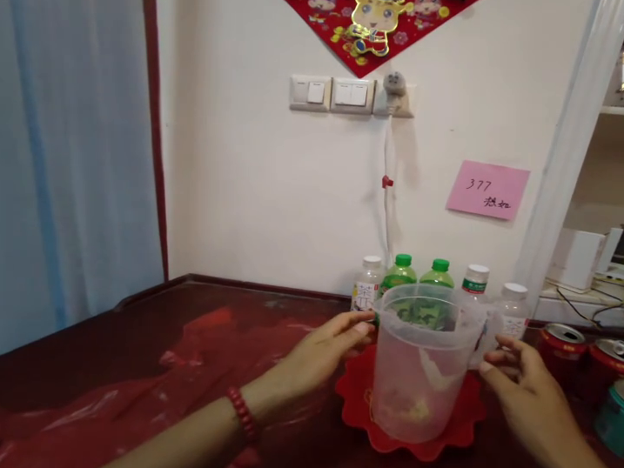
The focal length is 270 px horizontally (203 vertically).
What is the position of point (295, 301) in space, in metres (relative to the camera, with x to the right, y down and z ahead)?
(-0.028, 0.204, 0.697)

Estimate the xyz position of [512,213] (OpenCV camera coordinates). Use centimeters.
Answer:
(41.1, -5.1, 47.7)

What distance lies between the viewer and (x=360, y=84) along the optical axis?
0.50m

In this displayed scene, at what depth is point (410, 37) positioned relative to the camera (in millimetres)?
433

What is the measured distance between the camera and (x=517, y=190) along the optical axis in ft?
1.51

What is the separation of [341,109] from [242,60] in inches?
9.53

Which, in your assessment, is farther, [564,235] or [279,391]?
[564,235]

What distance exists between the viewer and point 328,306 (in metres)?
0.67

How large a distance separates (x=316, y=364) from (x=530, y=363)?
216 mm

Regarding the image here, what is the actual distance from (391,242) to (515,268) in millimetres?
282

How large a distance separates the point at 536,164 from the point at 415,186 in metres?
0.25

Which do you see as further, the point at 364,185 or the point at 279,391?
the point at 364,185

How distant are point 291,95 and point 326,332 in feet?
1.87

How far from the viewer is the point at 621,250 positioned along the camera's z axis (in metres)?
0.64

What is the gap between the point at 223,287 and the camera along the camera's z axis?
0.78 meters

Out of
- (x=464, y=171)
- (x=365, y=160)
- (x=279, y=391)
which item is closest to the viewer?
(x=279, y=391)

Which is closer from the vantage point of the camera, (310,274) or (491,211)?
(491,211)

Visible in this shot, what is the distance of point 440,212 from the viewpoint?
0.53m

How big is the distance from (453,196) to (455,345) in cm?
38.1

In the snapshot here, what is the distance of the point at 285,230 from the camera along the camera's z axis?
2.280ft

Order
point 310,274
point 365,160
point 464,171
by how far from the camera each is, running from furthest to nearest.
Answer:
point 310,274 > point 365,160 > point 464,171

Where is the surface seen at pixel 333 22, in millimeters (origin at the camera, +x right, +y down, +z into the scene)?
(35, -524, 480)

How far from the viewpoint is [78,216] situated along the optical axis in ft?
2.02
